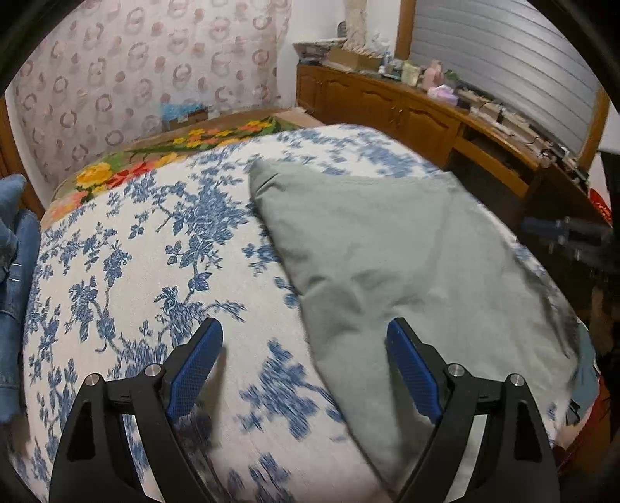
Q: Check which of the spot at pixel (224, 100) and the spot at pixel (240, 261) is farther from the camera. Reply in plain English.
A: It's the spot at pixel (224, 100).
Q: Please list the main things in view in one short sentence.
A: The view contains a grey-green cloth item, a blue-and-white floral cover, blue denim, a wooden cabinet with assorted items on top, a patterned curtain, a window blind and black gripper parts.
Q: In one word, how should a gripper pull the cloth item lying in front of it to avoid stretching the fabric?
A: Gently.
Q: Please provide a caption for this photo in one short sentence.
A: A robotic gripper is positioned over a piece of cloth laid on a floral-patterned surface indoors.
